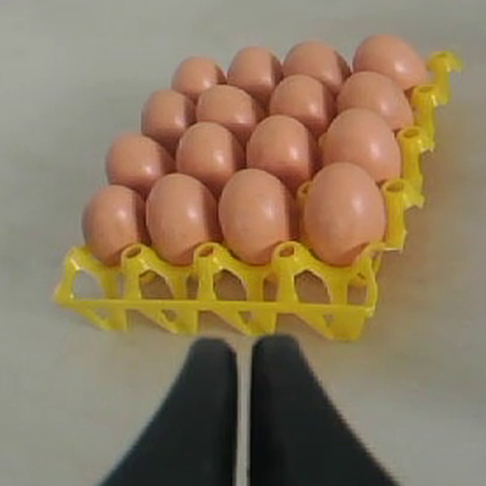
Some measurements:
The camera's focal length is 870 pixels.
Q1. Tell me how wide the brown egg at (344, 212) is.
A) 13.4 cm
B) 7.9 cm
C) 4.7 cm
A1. C

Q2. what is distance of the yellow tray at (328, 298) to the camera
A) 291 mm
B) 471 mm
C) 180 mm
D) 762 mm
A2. B

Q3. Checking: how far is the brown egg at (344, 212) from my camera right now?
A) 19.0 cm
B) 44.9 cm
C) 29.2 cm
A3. B

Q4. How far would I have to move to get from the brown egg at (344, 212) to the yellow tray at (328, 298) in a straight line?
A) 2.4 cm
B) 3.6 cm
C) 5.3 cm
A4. C

